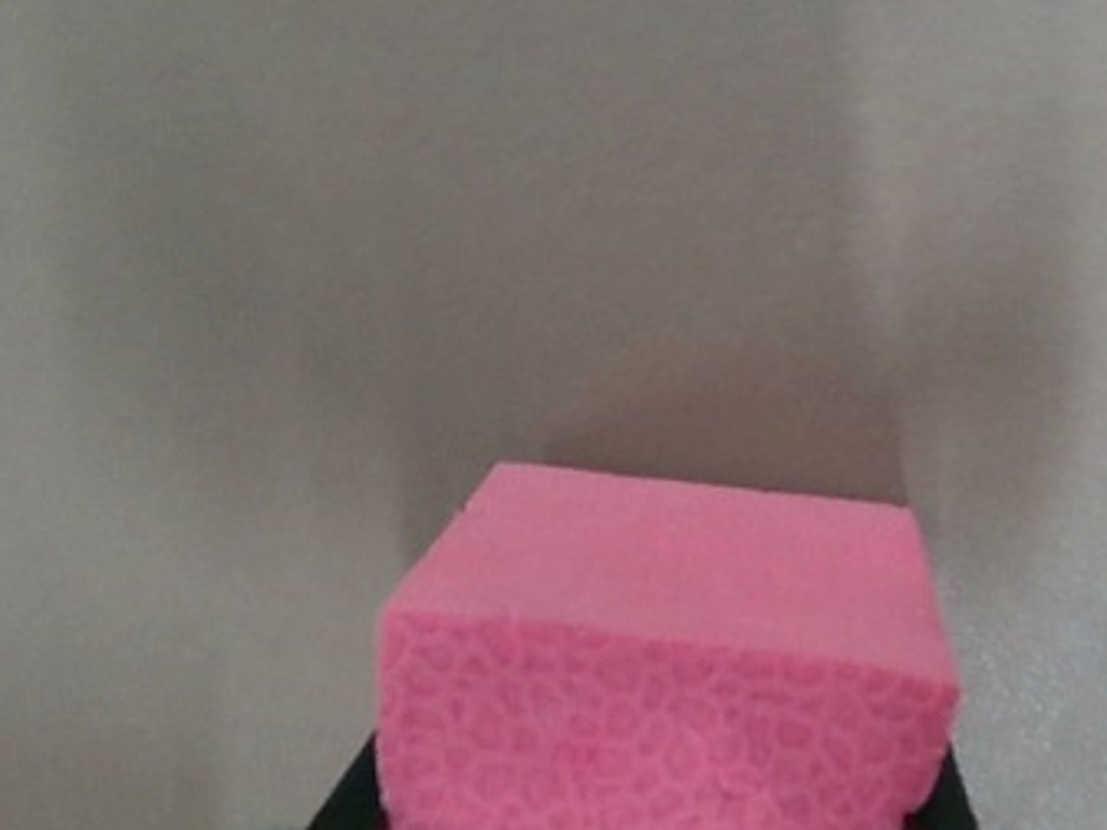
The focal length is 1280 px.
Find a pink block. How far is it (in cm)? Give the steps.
Location: (670, 699)
Edge pixels: (388, 784), (908, 813)
Size in pixels = √((908 - 388)² + (813 - 784)²) = 521 px
Actual size ≈ 5.2 cm
Distance from the camera = focal length · actual size / size in pixels = 1280 · 5.2 / 521 = 12.8 cm
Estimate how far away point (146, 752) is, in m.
0.195
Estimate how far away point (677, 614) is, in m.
0.131
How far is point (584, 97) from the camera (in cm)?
18.0
